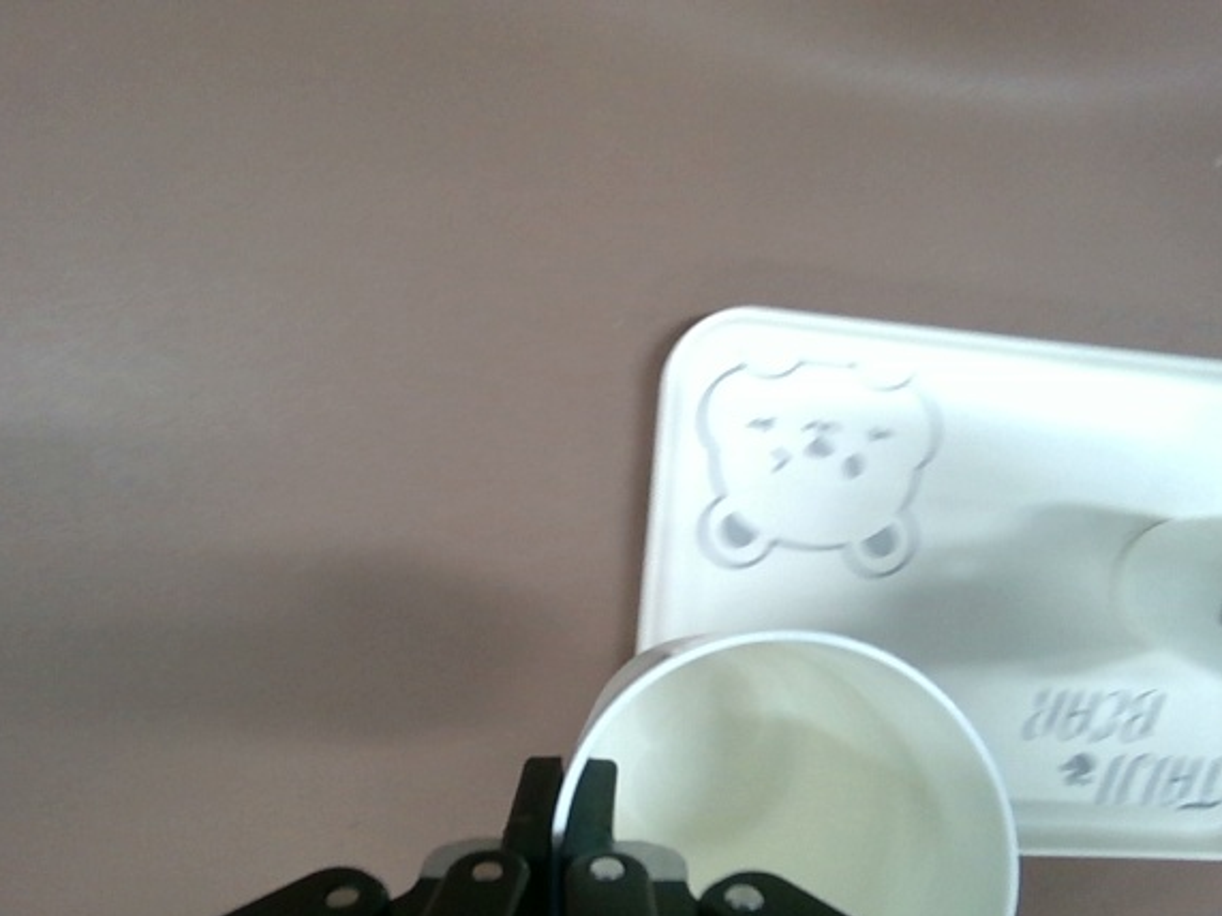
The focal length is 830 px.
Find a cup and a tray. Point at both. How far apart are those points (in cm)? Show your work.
Cup: at (1180, 576), depth ~ 32.4 cm
Tray: at (927, 493), depth ~ 35.0 cm
Gap across the image ~ 9.7 cm
Depth gap = 35.0 - 32.4 = 2.6 cm
Total distance = sqrt(gap across the image**2 + depth gap**2) = sqrt(9.7**2 + 2.6**2) = 10.0 cm
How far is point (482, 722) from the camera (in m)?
0.339
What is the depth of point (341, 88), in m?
0.311
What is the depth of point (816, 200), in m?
0.336
